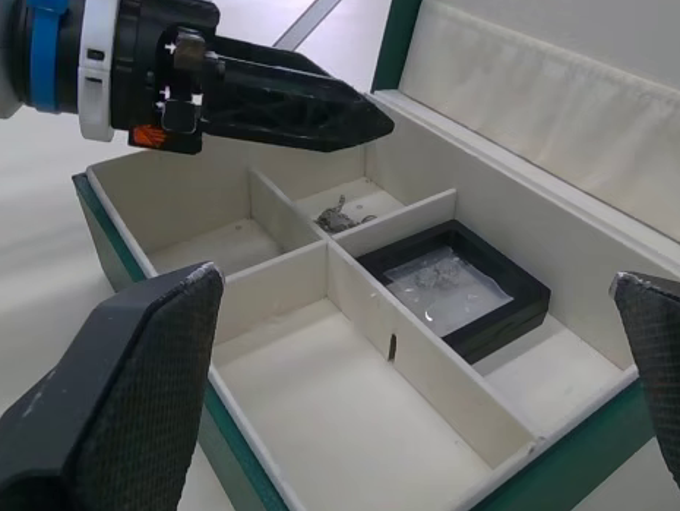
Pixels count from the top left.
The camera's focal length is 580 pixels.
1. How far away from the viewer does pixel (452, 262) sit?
283 mm
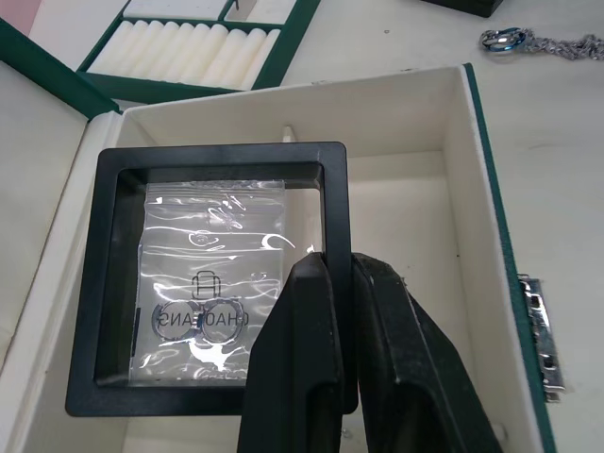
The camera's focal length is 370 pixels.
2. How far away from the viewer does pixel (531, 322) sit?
109 mm
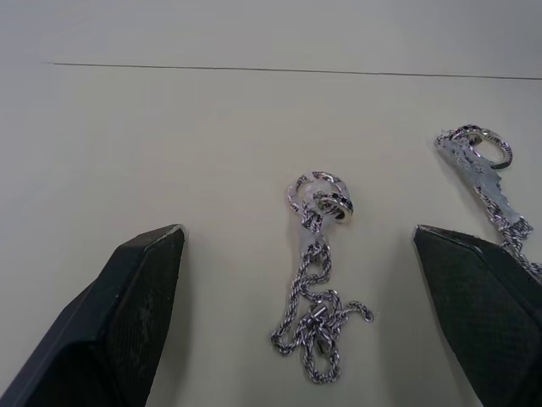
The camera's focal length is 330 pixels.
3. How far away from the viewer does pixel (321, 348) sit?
86 mm
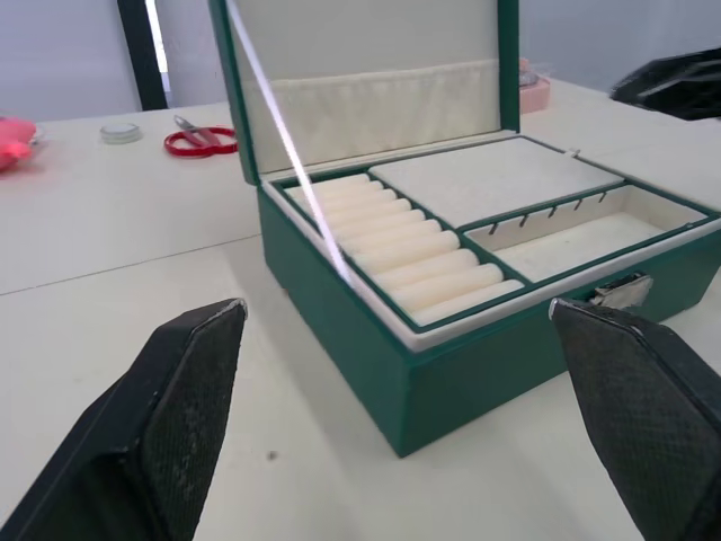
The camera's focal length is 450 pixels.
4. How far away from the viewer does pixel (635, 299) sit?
202 mm
